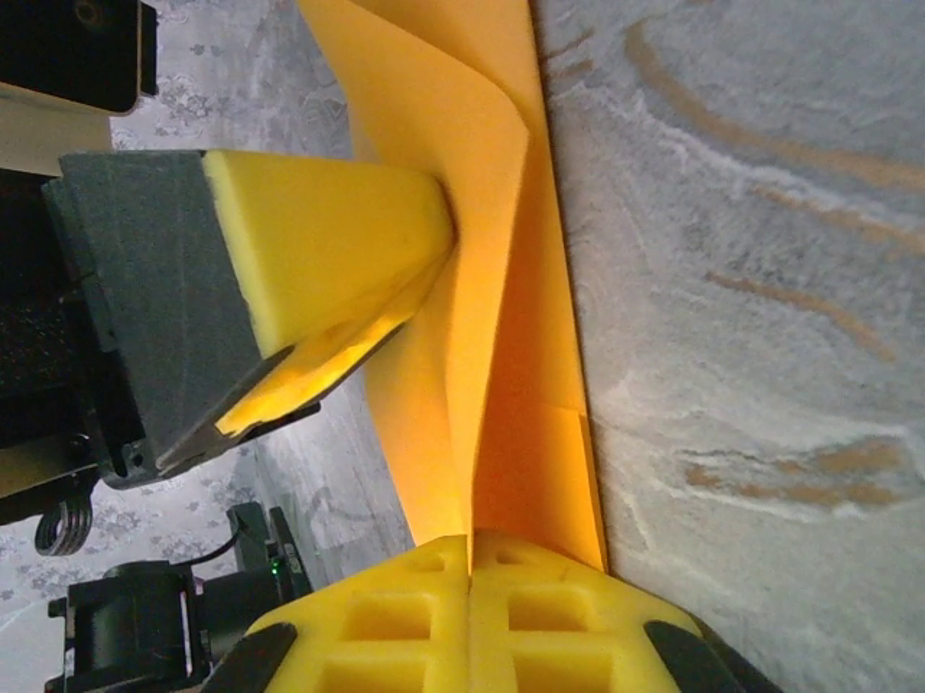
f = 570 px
- Is the gripper lined up with the orange paper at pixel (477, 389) to within 1 centimetre?
- nope
- fingertips to the orange paper, forward component along the gripper's axis only? Tell me briefly.
- Close to 1.4 centimetres.
